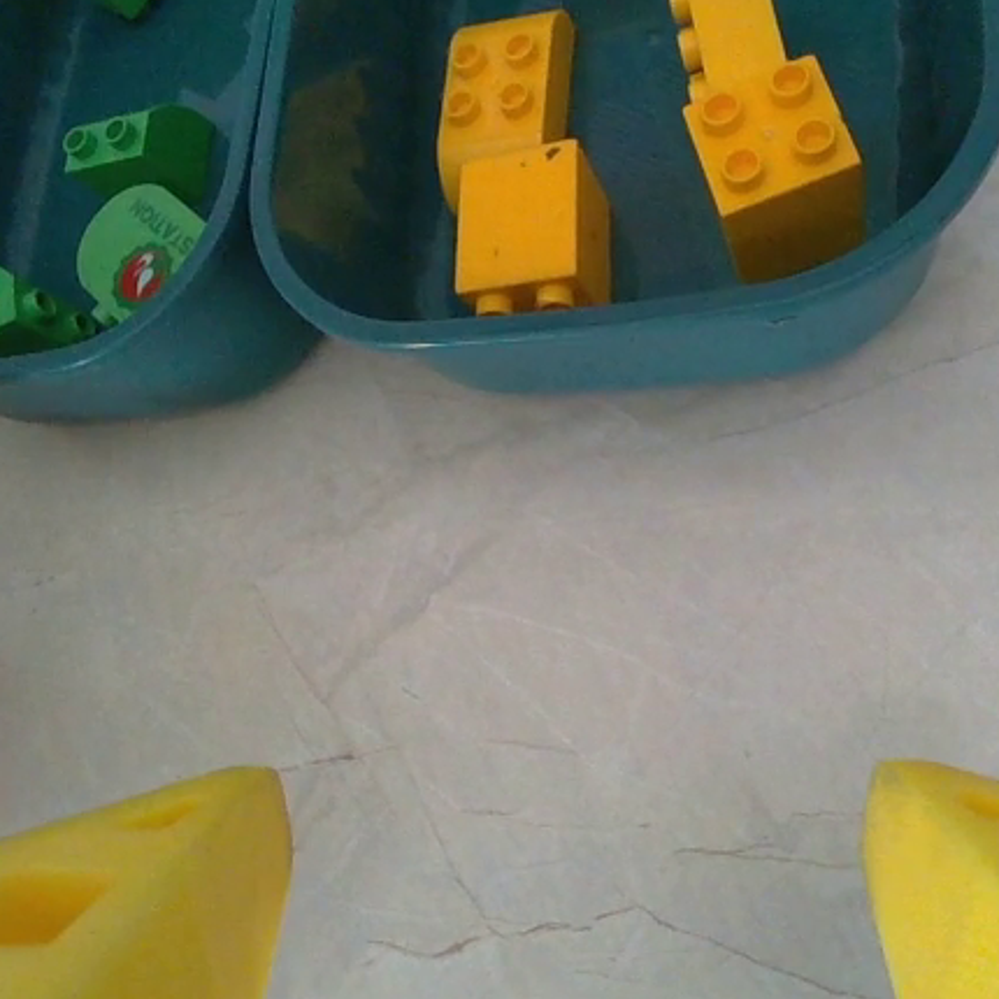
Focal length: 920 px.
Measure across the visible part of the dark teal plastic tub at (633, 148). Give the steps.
Actual size ≈ 15.9 cm
Edge pixels: (256, 148), (995, 148)
Size in pixels = 995 − 256 = 739 px
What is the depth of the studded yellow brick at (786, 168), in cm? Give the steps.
Actual size ≈ 3.1 cm
Edge pixels: (715, 195), (854, 144)
Size in pixels = √((854 − 715)² + (195 − 144)²) = 148 px
Distance = focal length × actual size / size in pixels = 920 × 3.1 / 148 = 19.3 cm
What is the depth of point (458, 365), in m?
0.209
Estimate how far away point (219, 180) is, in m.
0.304
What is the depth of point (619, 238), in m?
0.251
